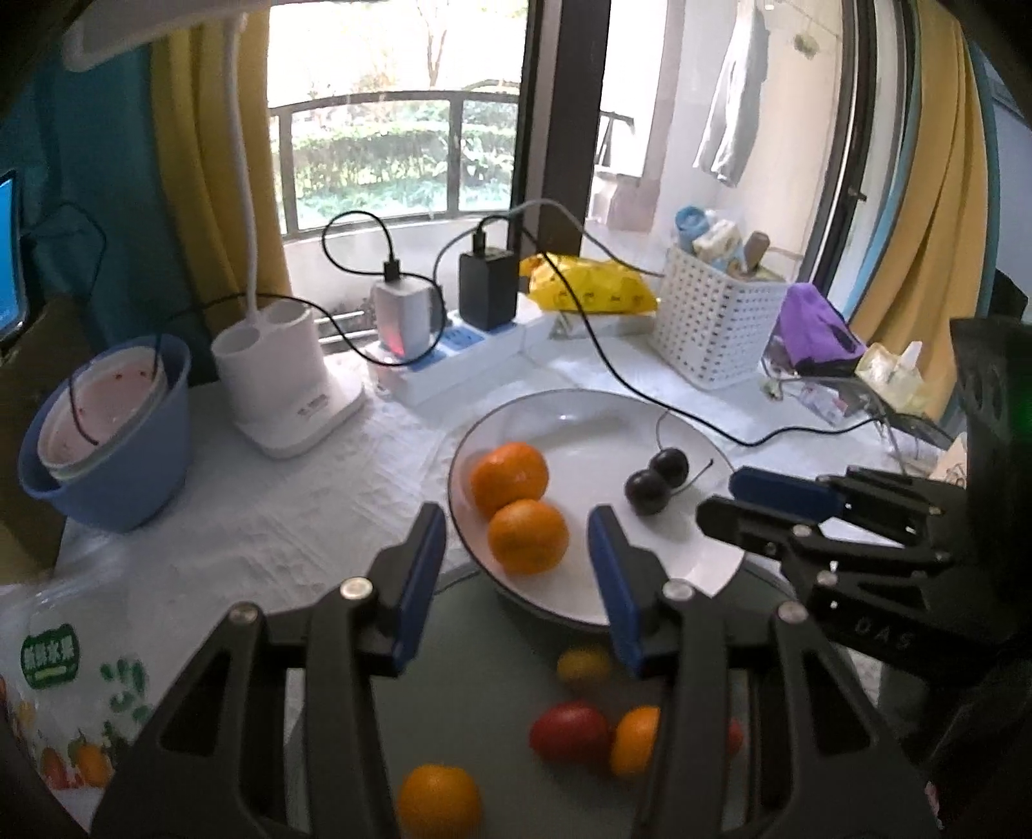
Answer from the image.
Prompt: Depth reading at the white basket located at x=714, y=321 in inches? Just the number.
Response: 11.8

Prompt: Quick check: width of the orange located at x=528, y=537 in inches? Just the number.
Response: 1.5

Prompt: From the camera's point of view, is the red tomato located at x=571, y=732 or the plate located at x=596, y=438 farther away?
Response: plate

